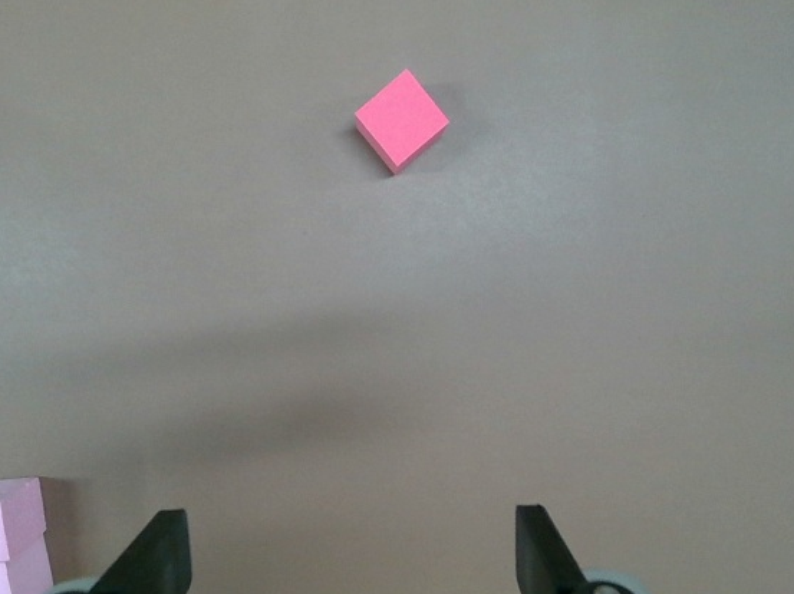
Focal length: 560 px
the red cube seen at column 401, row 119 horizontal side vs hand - Right.
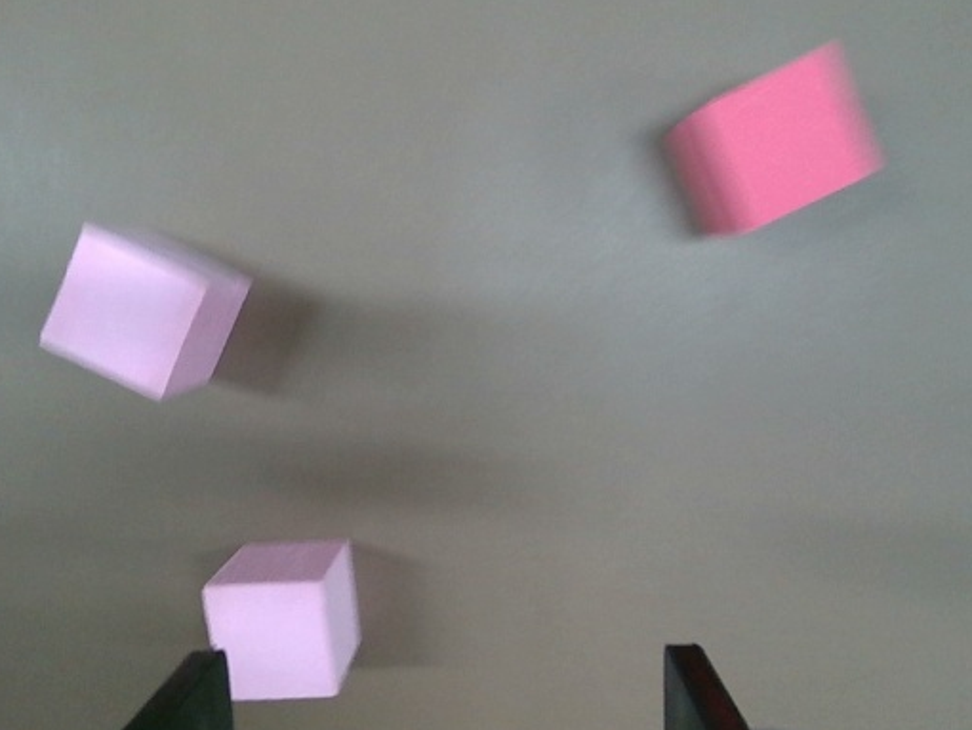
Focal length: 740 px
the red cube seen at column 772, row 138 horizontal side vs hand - Right.
